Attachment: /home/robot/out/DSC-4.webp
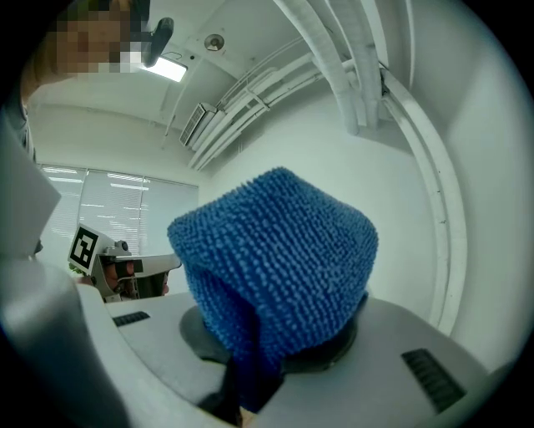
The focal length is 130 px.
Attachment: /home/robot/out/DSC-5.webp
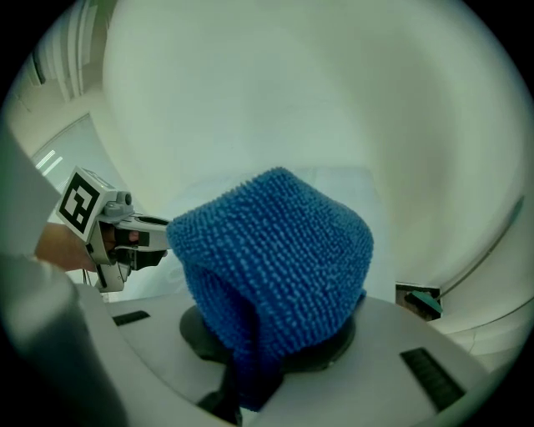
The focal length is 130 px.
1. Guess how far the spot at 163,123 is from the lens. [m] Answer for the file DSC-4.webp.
About 1.7 m from the camera.
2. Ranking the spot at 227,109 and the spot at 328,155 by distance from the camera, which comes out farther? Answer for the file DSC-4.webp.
The spot at 227,109 is further away.
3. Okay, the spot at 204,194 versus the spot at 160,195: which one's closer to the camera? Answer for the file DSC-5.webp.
the spot at 204,194
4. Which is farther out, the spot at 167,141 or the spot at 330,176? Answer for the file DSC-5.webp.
The more distant is the spot at 167,141.
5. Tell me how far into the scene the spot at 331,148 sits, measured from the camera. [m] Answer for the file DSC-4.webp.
Depth: 1.1 m.
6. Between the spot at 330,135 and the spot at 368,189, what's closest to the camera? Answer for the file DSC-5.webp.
Pretty sure it's the spot at 368,189.
